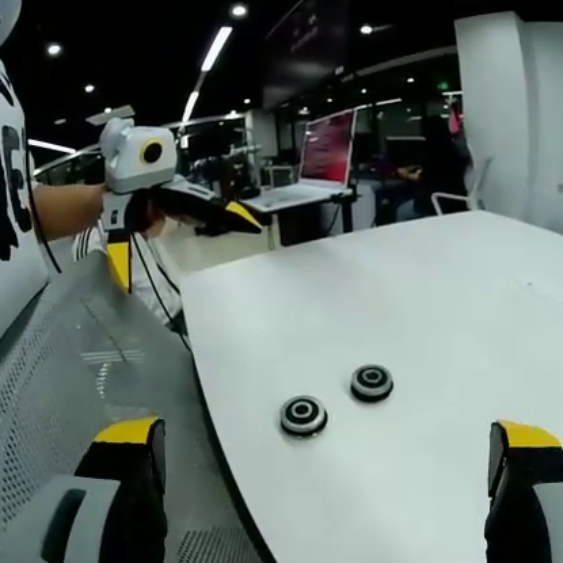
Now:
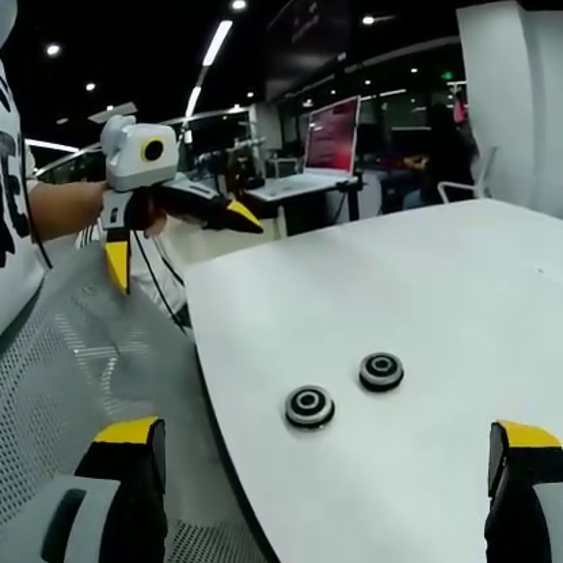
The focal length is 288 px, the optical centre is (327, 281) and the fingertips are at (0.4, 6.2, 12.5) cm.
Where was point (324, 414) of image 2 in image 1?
[317, 423]
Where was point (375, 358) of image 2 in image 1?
[366, 370]
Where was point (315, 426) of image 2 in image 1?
[308, 434]
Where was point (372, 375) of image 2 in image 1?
[363, 386]
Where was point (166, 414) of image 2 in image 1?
[165, 418]
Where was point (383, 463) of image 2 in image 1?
[374, 470]
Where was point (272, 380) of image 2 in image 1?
[266, 389]
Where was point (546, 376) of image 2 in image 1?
[534, 386]
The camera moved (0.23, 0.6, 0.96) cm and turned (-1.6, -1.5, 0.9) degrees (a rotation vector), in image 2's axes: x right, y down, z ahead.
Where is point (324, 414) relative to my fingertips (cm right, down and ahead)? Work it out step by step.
Same point in image 1: (317, 423)
Lens distortion: too large to triangulate
Depth by eye ≈ 22.3 cm
Right of the camera ≈ -0.2 cm
Down from the camera ≈ 11.2 cm
Offset = (right, down, depth) − fingertips = (-0.2, 11.2, 22.3) − (0.4, 6.2, 12.5) = (-0.6, 5.0, 9.8) cm
Between the fingers? no
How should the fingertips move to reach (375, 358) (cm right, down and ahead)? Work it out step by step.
Same point in image 1: (366, 370)
Lens distortion: small
With the camera's turn undone = (366, 370) rotated by (1.6, 1.5, -0.9) degrees = (375, 361)
Shift in y = 361 − 358 = 3 px, too small to triangulate
Depth by eye ≈ 27.4 cm
Right of the camera ≈ 4.7 cm
Down from the camera ≈ 7.6 cm
Offset = (right, down, depth) − fingertips = (4.7, 7.6, 27.4) − (0.4, 6.2, 12.5) = (4.3, 1.4, 14.9) cm
Between the fingers? no
